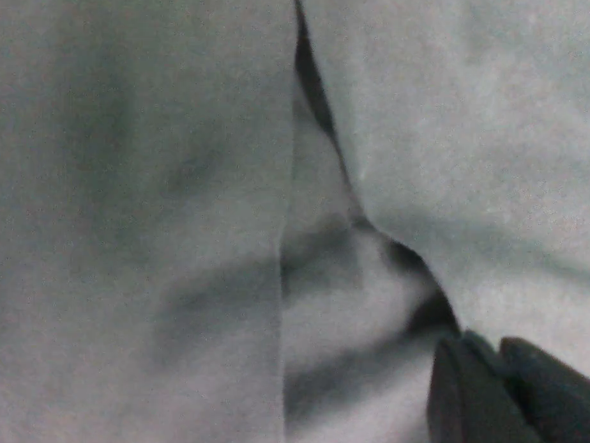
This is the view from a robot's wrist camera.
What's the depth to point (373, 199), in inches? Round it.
Around 7in.

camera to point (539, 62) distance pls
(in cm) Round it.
Around 18cm.

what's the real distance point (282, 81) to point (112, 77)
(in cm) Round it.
Around 4cm.

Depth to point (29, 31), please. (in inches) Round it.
Around 5in.

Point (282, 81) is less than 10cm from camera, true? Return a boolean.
False

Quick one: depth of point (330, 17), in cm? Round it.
Around 16cm.

